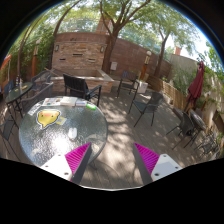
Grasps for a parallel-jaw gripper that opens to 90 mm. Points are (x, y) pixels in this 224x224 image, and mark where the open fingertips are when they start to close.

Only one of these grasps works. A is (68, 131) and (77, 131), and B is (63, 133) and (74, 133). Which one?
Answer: A

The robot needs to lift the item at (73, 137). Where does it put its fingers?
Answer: [[67, 134], [78, 134]]

